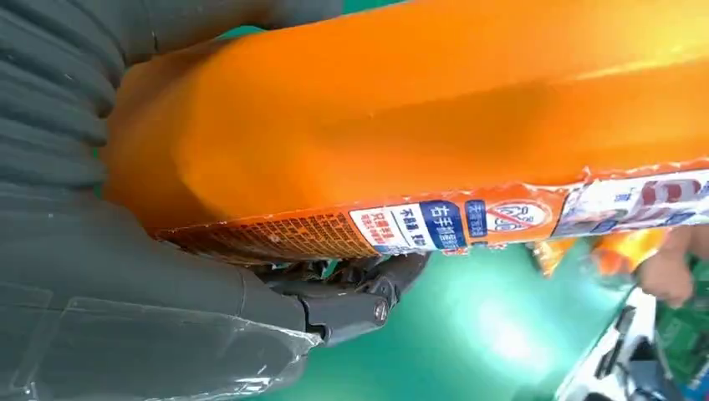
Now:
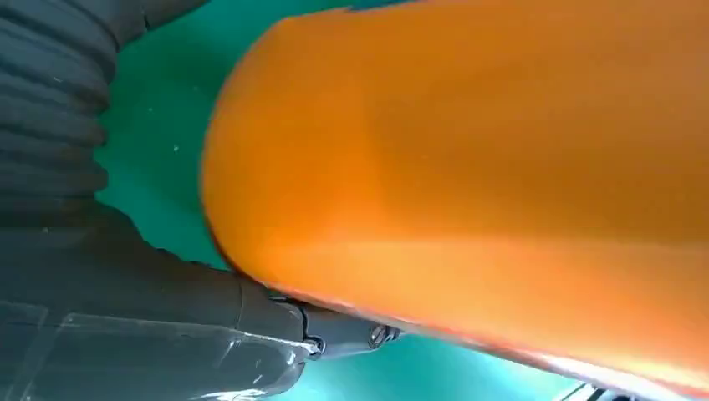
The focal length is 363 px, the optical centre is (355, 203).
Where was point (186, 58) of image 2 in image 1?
out of view
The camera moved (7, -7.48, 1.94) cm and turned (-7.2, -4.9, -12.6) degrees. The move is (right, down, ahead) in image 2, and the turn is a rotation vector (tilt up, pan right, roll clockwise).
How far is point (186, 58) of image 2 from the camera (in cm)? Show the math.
Match in image 1: out of view, so can't triangulate
Depth by eye ≈ 15.1 cm
